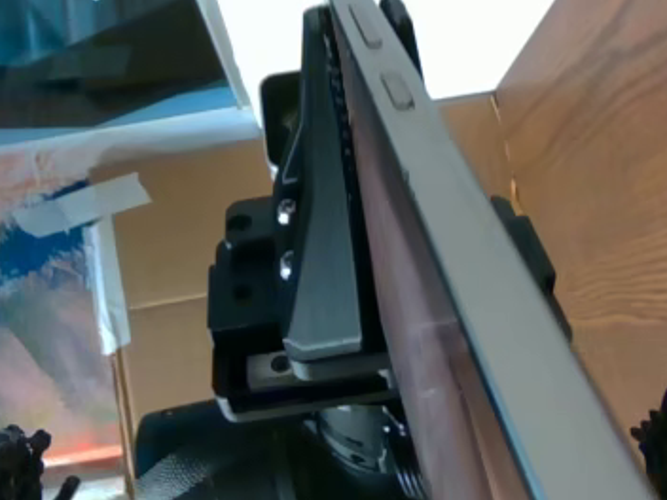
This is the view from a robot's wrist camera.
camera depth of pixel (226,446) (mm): 224
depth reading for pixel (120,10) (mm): 589
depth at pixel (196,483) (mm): 219
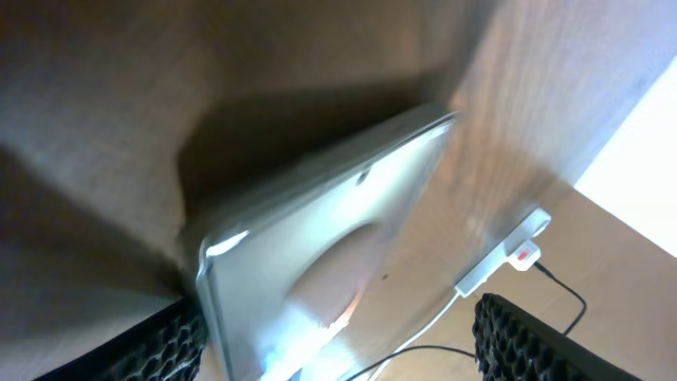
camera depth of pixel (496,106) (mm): 139
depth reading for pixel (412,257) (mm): 234
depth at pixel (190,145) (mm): 58
